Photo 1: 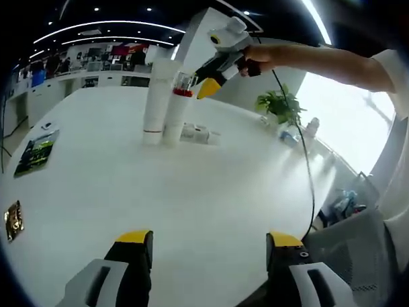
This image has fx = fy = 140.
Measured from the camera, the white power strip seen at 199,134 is 14.7 inches away.
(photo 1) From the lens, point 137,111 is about 18.3 inches away.
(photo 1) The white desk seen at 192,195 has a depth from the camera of 8.8 inches.
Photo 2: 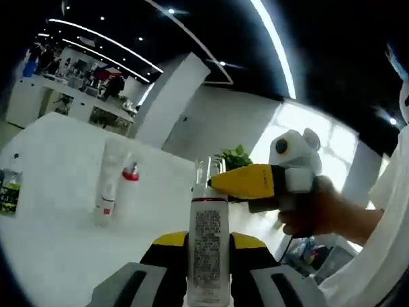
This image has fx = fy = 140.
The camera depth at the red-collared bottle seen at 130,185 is 10.8 inches.
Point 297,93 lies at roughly 86.7 inches from the camera.
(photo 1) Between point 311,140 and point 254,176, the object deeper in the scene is point 311,140.
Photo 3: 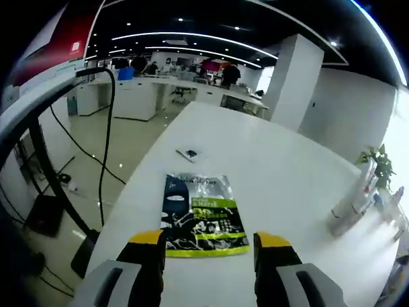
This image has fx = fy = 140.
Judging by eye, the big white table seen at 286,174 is 14.1 inches from the camera.
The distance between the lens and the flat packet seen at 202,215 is 7.8 inches.
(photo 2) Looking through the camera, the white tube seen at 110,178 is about 9.3 inches away.
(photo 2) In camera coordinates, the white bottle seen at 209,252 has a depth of 3.0 inches.
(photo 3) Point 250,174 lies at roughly 12.6 inches from the camera.
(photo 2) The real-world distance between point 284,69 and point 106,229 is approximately 90.3 inches.
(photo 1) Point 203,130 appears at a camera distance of 15.1 inches.
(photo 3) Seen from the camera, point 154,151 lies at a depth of 12.6 inches.
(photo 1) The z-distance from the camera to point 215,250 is 5.9 inches.
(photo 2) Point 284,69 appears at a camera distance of 59.0 inches.
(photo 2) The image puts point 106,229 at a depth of 8.9 inches.
